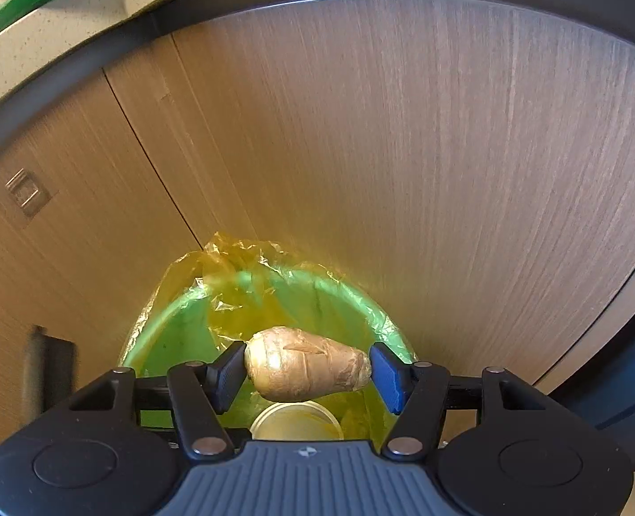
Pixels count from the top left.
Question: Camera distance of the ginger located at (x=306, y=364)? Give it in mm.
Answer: 119

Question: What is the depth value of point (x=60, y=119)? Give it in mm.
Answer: 205

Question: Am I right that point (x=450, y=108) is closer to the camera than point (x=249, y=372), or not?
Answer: no

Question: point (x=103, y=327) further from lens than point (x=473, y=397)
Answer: yes

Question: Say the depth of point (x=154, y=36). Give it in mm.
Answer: 227

